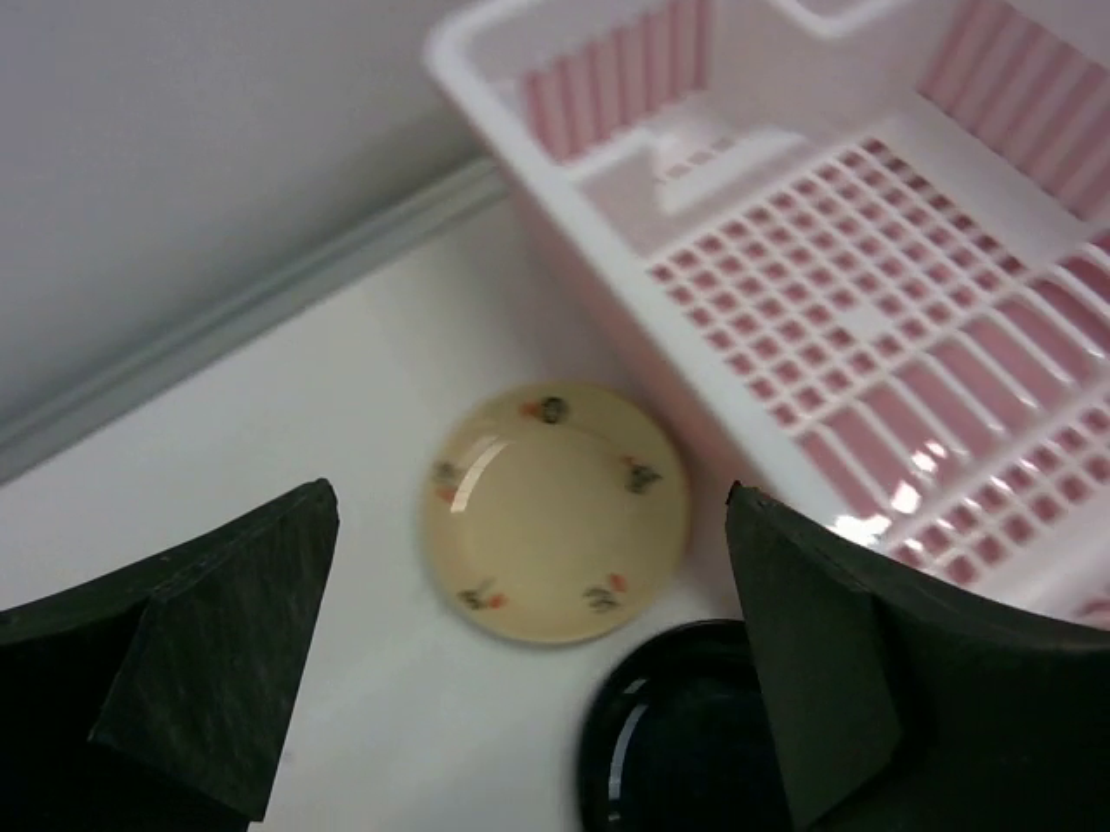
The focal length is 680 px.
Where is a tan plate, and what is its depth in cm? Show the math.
Location: (557, 494)
Edges: (425, 513), (689, 513)
Size in the image = 689 − 425 = 264 px
Real size ≈ 14.9 cm
Depth = focal length × real size ÷ size in the image = 680 × 14.9 ÷ 264 = 38.4 cm
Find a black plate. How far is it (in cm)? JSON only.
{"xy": [677, 749], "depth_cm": 33.6}
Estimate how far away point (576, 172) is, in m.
0.356
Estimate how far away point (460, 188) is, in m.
0.513
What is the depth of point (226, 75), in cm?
38.3
